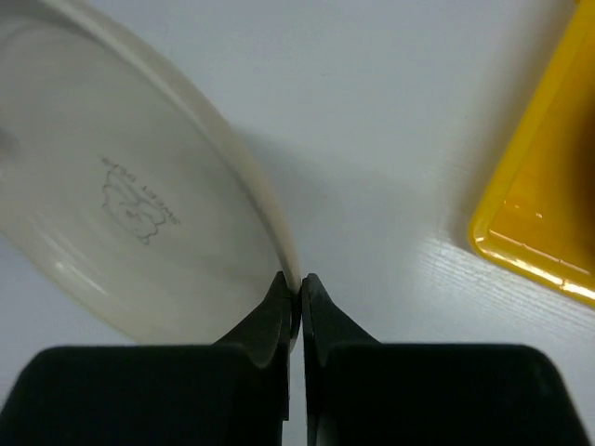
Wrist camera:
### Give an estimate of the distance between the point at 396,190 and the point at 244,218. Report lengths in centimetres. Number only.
18.4

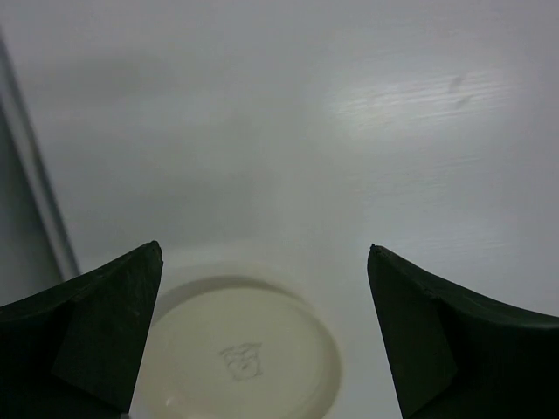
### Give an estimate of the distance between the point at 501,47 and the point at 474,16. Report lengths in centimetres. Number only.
3.4

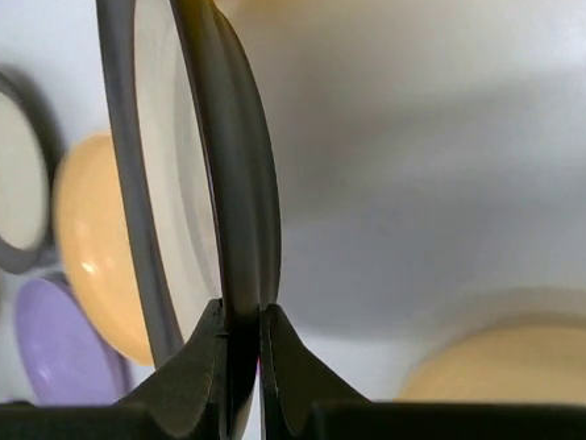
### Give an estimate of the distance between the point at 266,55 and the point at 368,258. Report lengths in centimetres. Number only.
13.5

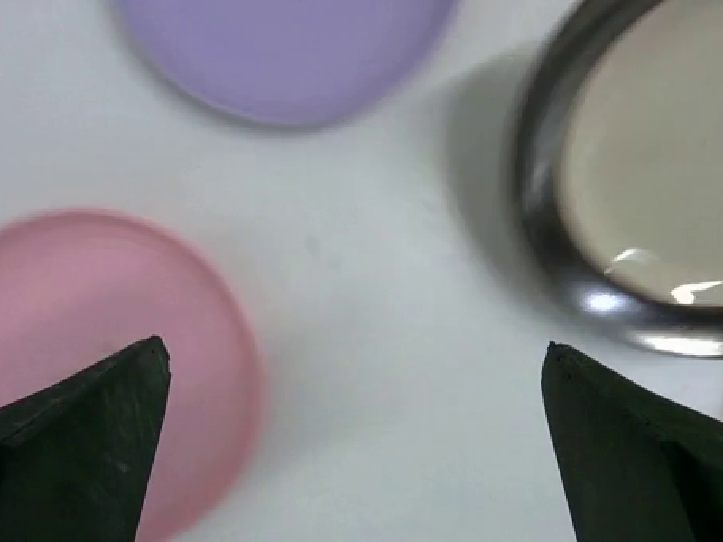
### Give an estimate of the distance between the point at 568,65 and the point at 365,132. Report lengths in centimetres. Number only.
12.9

